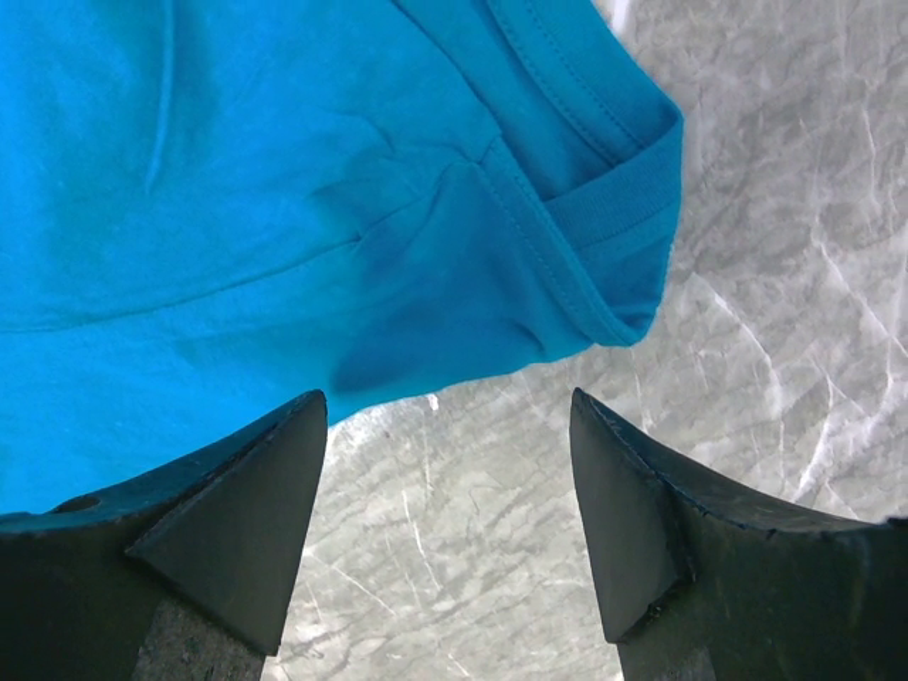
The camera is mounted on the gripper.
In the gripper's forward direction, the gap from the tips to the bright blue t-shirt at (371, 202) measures 1.8 in.
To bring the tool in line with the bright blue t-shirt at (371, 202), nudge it left.
